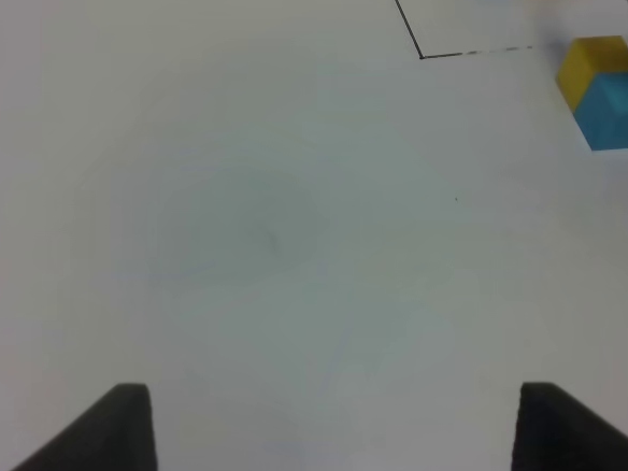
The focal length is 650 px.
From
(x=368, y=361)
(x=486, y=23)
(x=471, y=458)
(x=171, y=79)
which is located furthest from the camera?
(x=486, y=23)

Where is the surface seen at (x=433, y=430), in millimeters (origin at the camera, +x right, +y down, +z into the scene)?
(63, 103, 347)

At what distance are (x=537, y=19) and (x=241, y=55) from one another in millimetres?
241

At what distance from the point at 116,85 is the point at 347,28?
0.186 m

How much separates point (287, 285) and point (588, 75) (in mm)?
253

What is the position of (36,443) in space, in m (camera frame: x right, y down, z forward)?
(-0.143, 0.107, 0.341)

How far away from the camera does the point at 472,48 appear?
0.516m

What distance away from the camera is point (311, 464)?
33.6cm

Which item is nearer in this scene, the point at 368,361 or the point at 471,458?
the point at 471,458

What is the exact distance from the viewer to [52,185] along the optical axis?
1.430 feet

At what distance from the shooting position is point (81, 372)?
362 millimetres

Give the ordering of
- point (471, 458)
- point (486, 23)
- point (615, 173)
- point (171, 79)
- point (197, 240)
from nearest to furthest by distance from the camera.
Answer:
point (471, 458), point (197, 240), point (615, 173), point (171, 79), point (486, 23)

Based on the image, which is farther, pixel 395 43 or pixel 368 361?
pixel 395 43

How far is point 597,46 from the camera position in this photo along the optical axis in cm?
46.2

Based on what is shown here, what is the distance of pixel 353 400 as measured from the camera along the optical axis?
35.5cm

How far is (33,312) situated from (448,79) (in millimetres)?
331

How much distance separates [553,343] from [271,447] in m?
0.170

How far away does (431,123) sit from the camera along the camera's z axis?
472 mm

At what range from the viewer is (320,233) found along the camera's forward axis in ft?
1.367

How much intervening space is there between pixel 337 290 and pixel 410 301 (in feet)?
0.145

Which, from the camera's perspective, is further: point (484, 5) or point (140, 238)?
point (484, 5)

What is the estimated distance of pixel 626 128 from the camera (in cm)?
43.7

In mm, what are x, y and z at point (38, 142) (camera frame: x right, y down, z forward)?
(-190, -64, 457)
